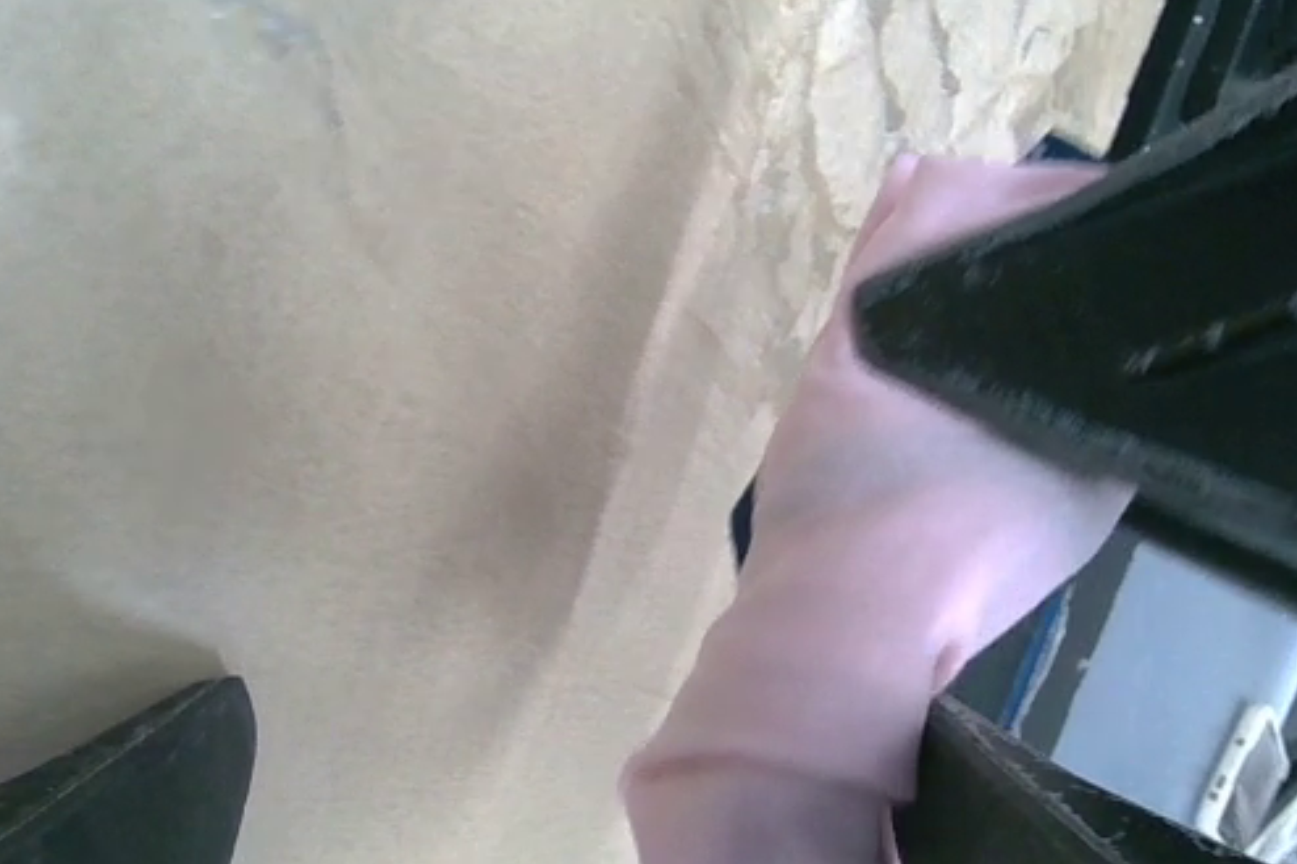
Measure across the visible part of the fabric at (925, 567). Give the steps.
Physical size ≈ 3.7 cm
Edges: (756, 493), (1026, 611)
Size in pixels = √((1026 − 756)² + (611 − 493)²) = 295 px
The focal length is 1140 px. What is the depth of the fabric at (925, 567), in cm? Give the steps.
Distance from the camera = focal length × physical size / size in pixels = 1140 × 3.7 / 295 = 14.3 cm
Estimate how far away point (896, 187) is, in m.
0.153
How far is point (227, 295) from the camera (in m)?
0.135
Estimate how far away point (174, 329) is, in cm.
13.1
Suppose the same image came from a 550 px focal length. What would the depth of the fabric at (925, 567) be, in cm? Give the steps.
Distance from the camera = focal length × physical size / size in pixels = 550 × 3.7 / 295 = 6.9 cm
